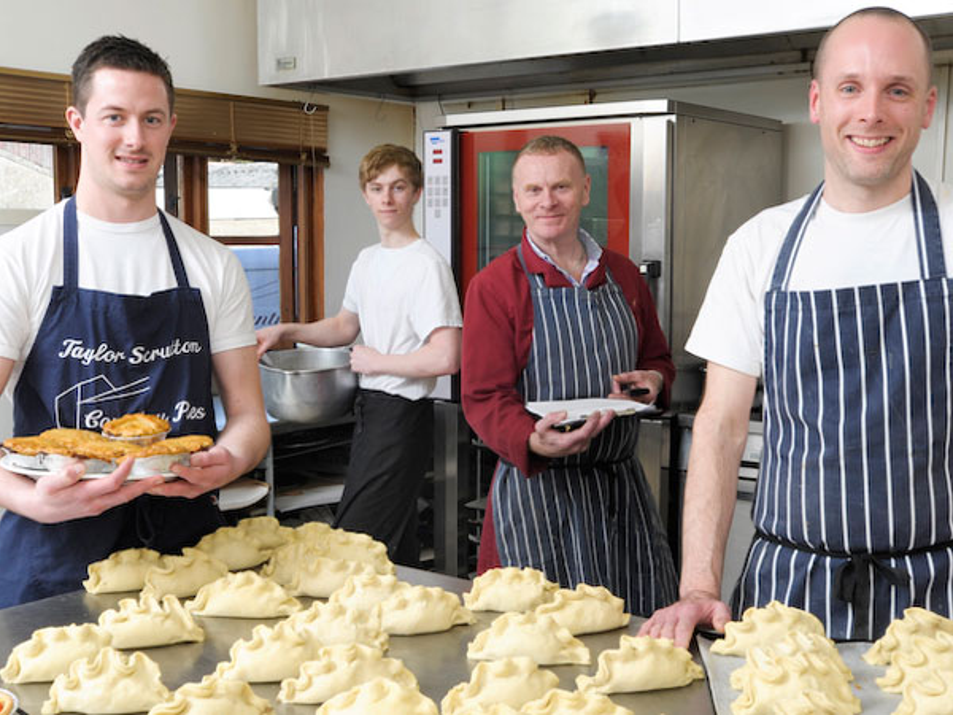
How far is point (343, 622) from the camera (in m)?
1.595
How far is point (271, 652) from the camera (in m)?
1.470
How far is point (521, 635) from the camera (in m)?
1.536
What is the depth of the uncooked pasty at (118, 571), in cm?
180.9
